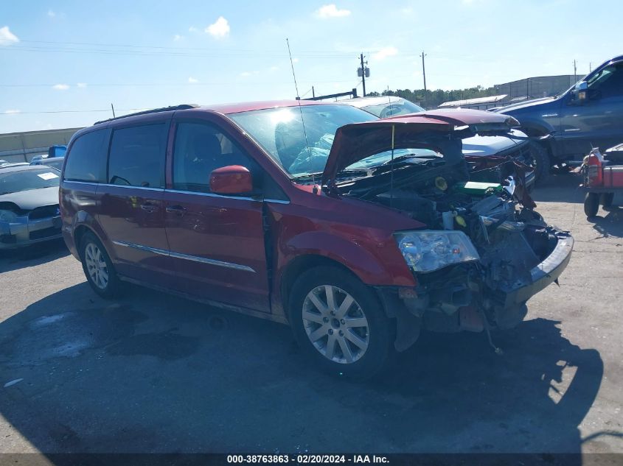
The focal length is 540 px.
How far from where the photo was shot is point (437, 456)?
116 inches

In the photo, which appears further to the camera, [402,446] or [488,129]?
[488,129]

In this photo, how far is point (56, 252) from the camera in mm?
9719

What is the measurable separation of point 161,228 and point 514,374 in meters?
3.23

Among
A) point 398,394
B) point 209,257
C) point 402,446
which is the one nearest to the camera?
point 402,446

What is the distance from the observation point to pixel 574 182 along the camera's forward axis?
10617 mm

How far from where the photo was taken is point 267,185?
4102mm

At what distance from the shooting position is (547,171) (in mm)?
10102

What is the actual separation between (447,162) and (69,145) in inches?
184

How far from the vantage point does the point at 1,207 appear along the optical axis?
9.38 meters

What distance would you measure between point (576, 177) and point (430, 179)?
27.2 ft

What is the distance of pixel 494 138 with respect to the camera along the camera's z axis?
25.0 feet

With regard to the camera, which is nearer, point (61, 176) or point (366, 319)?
point (366, 319)

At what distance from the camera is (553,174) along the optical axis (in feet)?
36.6

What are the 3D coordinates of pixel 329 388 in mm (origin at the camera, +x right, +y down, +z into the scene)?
(130, 1098, 3801)

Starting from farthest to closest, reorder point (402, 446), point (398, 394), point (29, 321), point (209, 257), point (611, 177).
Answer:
point (611, 177) → point (29, 321) → point (209, 257) → point (398, 394) → point (402, 446)

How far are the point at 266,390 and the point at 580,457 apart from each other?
2019mm

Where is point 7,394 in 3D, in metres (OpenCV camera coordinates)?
(-2.40, 1.28, 4.24)

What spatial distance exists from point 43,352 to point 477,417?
154 inches

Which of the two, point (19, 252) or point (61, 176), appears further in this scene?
point (19, 252)

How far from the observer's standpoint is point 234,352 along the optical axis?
4562mm

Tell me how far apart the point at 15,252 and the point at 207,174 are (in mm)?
7332

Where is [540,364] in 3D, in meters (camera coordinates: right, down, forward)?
(1.62, 0.93, 3.80)
